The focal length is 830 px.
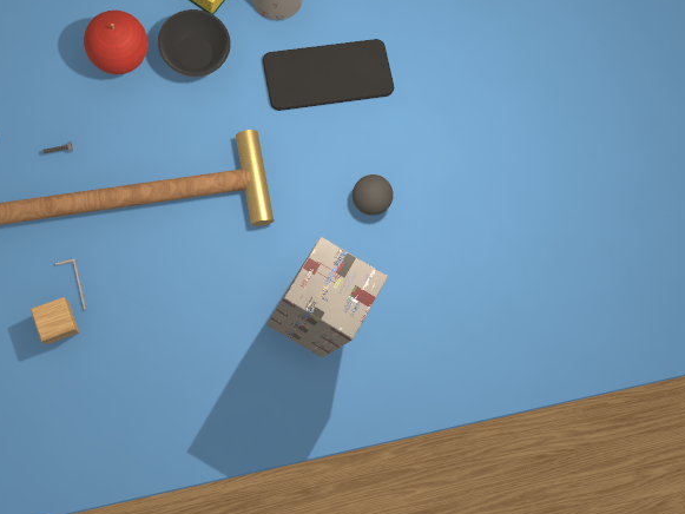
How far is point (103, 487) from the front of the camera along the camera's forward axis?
2.906 feet

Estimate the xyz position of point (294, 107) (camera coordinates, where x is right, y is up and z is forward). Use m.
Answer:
(-0.059, 0.181, 1.006)

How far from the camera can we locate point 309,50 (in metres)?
1.02

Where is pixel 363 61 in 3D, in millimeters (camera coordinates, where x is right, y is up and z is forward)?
(26, 241, 1030)

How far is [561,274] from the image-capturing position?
1.03m

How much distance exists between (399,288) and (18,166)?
0.46 meters

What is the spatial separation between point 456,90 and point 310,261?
1.283 feet

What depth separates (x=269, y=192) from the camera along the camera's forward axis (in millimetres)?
984

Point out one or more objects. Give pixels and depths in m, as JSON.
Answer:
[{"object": "ball", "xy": [373, 195], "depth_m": 0.956}]

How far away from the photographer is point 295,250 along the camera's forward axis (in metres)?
0.97

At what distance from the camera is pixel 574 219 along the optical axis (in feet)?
3.42

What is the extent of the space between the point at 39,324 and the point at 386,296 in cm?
39.0

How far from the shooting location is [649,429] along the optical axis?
168.9 cm

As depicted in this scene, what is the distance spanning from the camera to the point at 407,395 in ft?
3.16
